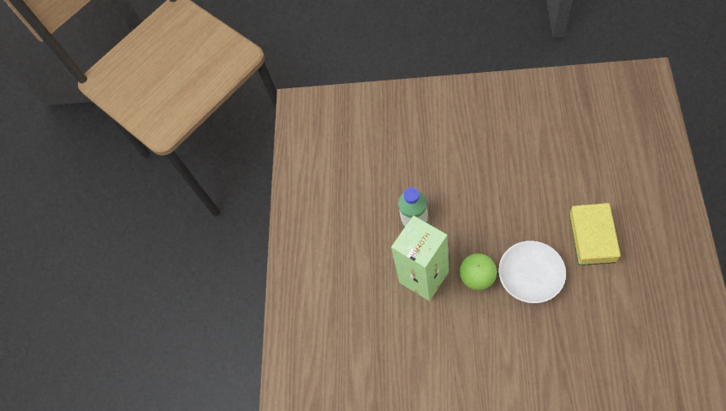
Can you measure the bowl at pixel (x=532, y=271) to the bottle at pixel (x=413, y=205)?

0.27 metres

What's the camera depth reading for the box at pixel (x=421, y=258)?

1.17 metres

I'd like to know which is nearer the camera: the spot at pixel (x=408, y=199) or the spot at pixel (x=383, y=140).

the spot at pixel (x=408, y=199)

